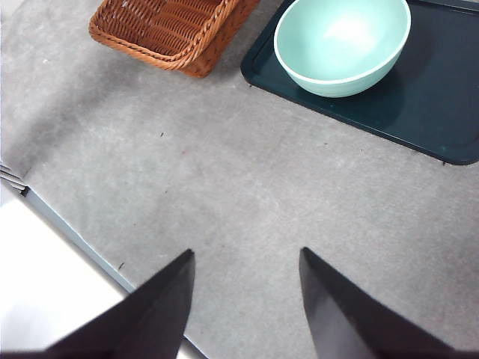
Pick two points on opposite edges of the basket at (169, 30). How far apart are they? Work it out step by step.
Real size: about 17.3 cm
Edge pixels: (93, 38), (231, 38)
Size in pixels = 231 - 93 = 138 px
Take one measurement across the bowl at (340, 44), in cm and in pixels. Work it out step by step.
Real size: about 11.1 cm
Edge pixels: (274, 48), (402, 48)
Size in pixels = 402 - 274 = 128 px
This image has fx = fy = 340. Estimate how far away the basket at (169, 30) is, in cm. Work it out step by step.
Depth = focal length * real size / size in pixels = 340 * 17.3 / 138 = 42.6 cm
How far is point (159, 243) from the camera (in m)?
0.36
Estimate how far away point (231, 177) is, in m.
0.35
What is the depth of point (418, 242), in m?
0.28
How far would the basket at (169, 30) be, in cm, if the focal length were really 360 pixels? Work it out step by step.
Depth = focal length * real size / size in pixels = 360 * 17.3 / 138 = 45.1 cm
